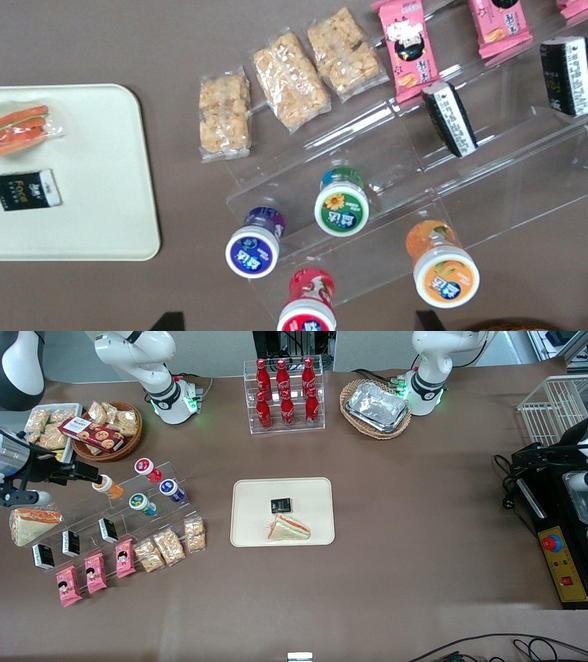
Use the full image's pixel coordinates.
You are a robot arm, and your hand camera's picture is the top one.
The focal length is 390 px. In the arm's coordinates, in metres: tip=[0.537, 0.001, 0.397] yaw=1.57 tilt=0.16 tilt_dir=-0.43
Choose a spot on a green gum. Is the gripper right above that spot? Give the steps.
Green gum: pixel (341, 203)
Going straight down, the gripper lands at: (341, 141)
Error right in the picture ~ 0.006 m
Error up in the picture ~ -0.036 m
Picture right, in the arm's axes = (cos(yaw), sin(yaw)) = (cos(1.57), sin(1.57)) = (0.001, 1.000)
Picture up, in the arm's axes = (-sin(yaw), cos(yaw)) = (-1.000, 0.001)
Move = error right * picture right + error up * picture up = 0.006 * (0.001, 1.000) + (-0.036) * (-1.000, 0.001) = (0.036, 0.006) m
Goal = tip + move = (0.537, 0.001) + (0.036, 0.006) = (0.573, 0.007) m
Length of the move = sqrt(0.036**2 + 0.006**2) = 0.036 m
Lined up (within 0.02 m)? 0.036 >= 0.02, so no
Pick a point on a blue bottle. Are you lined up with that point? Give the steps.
Blue bottle: pixel (254, 248)
Going straight down, the gripper lands at: (341, 141)
Error right in the picture ~ -0.085 m
Error up in the picture ~ -0.083 m
Picture right, in the arm's axes = (cos(yaw), sin(yaw)) = (cos(1.57), sin(1.57)) = (0.001, 1.000)
Picture up, in the arm's axes = (-sin(yaw), cos(yaw)) = (-1.000, 0.001)
Move = error right * picture right + error up * picture up = -0.085 * (0.001, 1.000) + (-0.083) * (-1.000, 0.001) = (0.083, -0.085) m
Goal = tip + move = (0.537, 0.001) + (0.083, -0.085) = (0.620, -0.084) m
Length of the move = sqrt(0.083**2 + (-0.085)**2) = 0.119 m
Lined up (within 0.02 m)? 0.119 >= 0.02, so no
